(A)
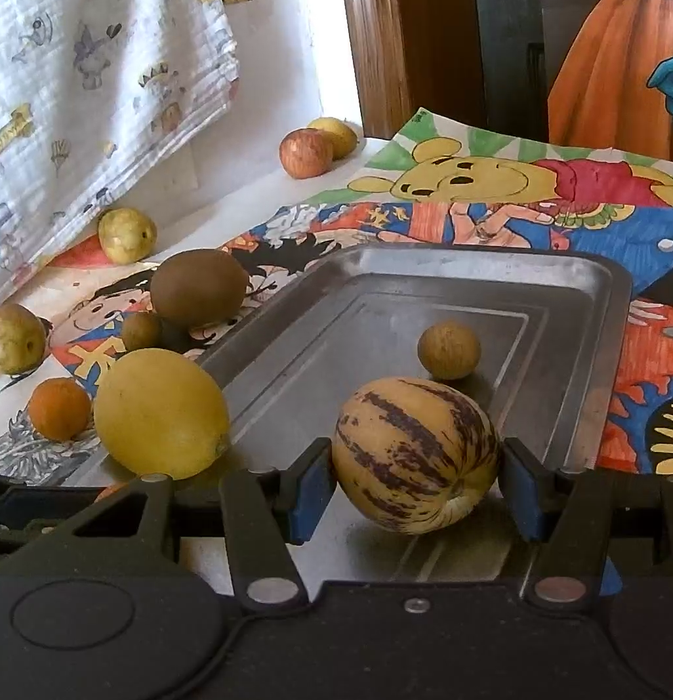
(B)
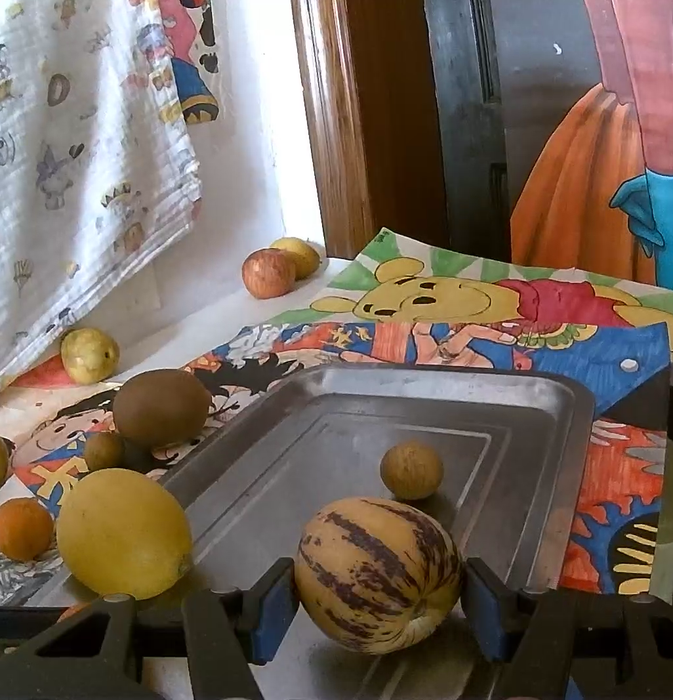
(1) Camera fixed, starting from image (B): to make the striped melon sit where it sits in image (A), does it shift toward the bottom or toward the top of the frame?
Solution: Toward the top.
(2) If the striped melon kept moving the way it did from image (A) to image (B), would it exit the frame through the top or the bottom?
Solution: The bottom.
